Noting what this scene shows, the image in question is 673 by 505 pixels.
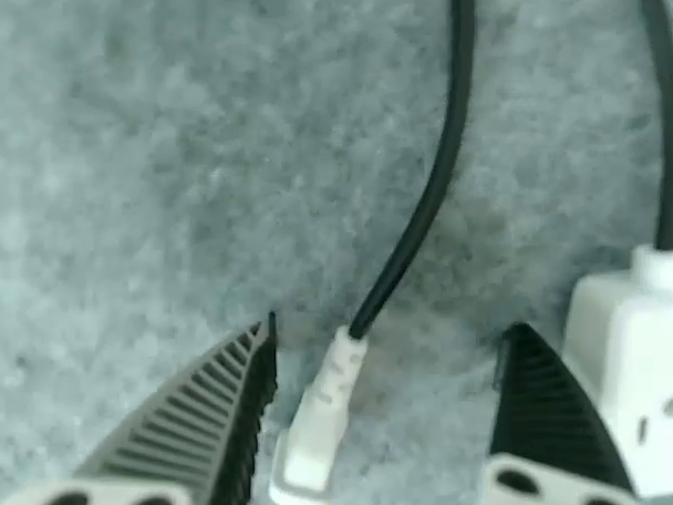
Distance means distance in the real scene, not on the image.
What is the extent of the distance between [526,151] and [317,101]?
5.2cm

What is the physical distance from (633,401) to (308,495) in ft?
0.264

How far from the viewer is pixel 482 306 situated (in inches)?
5.54

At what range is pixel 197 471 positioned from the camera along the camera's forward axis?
0.261ft

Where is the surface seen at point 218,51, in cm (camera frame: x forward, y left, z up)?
(11.5, 2.7, 4.6)

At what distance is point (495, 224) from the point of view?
13.1 cm

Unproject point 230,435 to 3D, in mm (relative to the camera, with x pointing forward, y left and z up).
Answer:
(89, 19, -32)

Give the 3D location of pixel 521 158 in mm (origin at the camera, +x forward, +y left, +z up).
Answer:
(125, -45, 23)

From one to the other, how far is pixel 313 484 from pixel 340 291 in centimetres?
5.0

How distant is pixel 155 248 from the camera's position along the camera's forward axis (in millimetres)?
134

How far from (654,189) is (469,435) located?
0.087 meters

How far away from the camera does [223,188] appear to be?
0.421ft

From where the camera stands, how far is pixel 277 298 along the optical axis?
0.464 feet

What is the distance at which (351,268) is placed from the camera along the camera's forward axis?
0.139 metres

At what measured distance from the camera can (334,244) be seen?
0.136 m

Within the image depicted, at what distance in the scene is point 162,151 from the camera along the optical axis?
12.4cm

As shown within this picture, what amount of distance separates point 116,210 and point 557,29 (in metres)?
0.114

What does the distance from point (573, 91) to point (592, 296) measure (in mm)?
49
